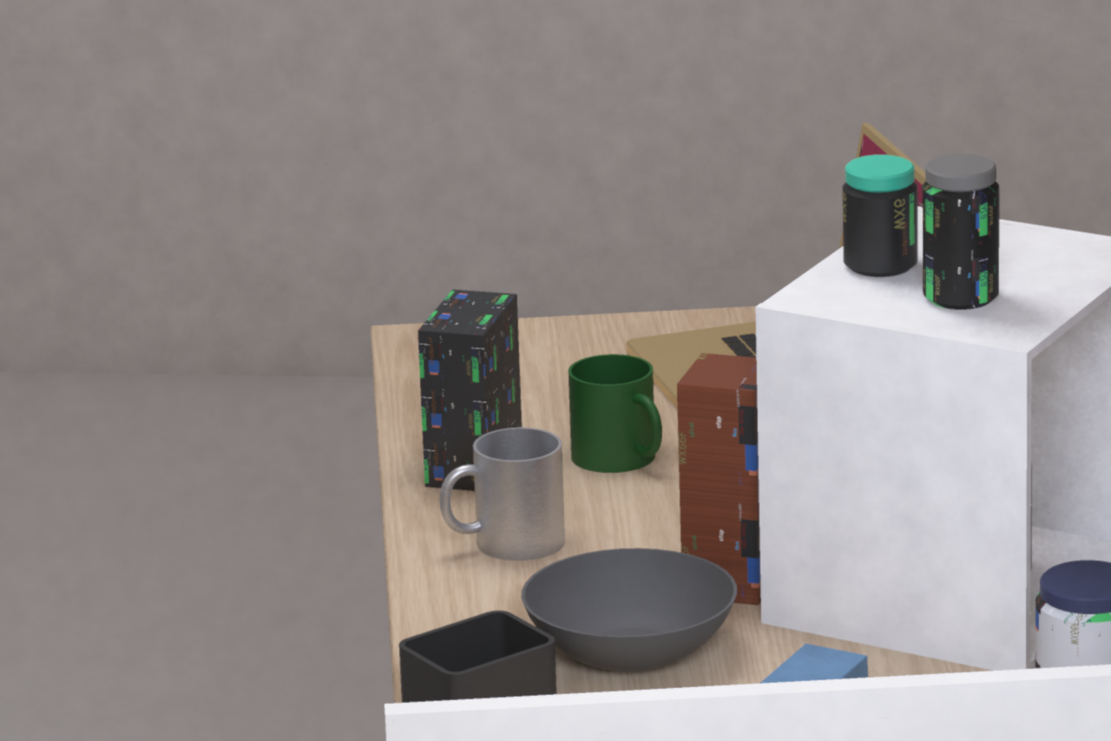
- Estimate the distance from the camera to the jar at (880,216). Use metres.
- About 4.28 metres.
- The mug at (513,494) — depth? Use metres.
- About 4.48 metres.
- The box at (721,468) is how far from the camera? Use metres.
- About 4.36 metres.
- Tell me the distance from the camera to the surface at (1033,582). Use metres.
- About 4.40 metres.
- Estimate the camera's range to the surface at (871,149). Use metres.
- About 4.95 metres.
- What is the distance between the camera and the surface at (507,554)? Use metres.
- About 4.51 metres.
